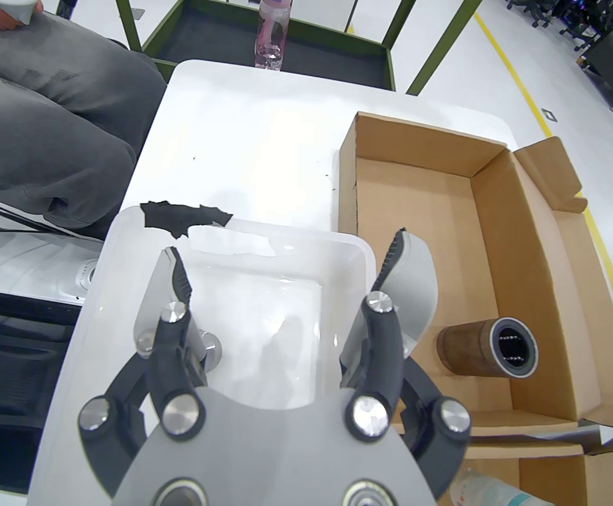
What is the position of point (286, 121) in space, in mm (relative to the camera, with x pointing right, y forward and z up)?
(-30, 366, 195)

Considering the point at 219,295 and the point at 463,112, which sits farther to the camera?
the point at 463,112

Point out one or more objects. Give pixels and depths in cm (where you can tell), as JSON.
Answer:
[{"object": "matt brown cardboard box", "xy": [411, 222]}, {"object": "glossy translucent plastic tub", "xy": [300, 234], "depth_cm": 19.7}]

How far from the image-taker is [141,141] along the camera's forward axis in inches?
19.28

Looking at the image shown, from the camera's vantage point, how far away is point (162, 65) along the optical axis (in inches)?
20.62

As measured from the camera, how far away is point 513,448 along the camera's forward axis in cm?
19.9

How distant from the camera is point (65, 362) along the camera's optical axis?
0.454ft

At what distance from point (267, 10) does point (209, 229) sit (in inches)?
25.17

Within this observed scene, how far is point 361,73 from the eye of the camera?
29.19 inches

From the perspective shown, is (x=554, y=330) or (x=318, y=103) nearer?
(x=554, y=330)

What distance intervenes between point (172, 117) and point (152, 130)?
35 mm

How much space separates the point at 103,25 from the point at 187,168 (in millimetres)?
1818

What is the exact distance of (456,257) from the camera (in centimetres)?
33.2

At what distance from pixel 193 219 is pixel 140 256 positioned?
2.95 inches

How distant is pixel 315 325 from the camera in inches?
10.70

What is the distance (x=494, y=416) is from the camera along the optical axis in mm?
243

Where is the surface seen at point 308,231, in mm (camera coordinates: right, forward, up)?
(1, 198, 17)
